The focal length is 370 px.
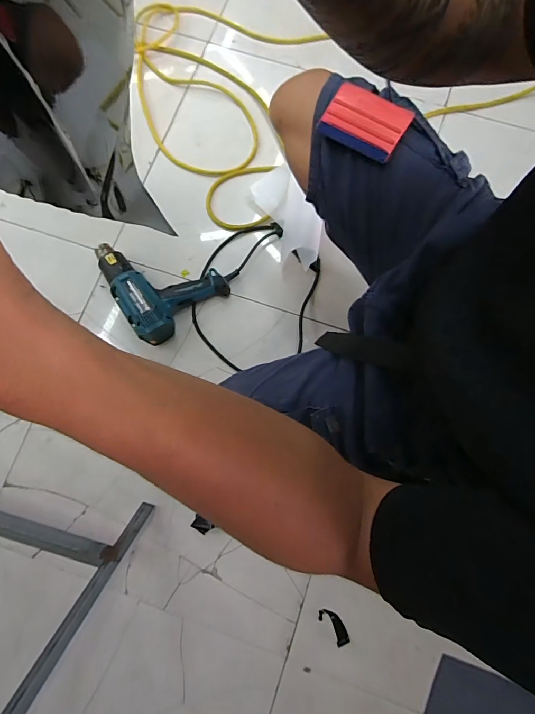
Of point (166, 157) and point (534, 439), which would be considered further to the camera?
point (166, 157)

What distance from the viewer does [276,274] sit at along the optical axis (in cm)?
79.0

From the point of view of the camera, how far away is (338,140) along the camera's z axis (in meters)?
0.475

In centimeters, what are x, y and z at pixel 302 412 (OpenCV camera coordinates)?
(4.5, 7.3, 49.0)

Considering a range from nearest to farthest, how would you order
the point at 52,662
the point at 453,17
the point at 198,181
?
the point at 453,17, the point at 52,662, the point at 198,181

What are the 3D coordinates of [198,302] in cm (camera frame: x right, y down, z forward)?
(-14.4, -11.3, 78.1)

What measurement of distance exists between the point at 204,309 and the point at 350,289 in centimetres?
30.5

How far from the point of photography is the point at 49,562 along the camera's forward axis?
676mm

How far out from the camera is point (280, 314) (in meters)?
0.778

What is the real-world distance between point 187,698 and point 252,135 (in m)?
1.122

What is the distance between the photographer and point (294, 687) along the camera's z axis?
60.9 cm

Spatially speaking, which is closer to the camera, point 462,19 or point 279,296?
point 462,19

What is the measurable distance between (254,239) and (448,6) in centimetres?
62.6

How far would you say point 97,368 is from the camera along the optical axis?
11.4 centimetres

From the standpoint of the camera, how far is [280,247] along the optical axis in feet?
2.609

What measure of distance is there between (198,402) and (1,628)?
0.755m

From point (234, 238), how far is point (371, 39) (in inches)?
24.66

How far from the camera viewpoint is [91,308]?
2.552ft

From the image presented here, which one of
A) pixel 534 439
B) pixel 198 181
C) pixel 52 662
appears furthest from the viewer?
pixel 198 181

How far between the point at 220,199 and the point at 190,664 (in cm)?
90.2

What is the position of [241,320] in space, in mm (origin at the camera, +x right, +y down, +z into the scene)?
(-53, -76, 779)

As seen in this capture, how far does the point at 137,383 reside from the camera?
0.132 m

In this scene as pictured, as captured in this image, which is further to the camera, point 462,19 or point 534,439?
point 534,439
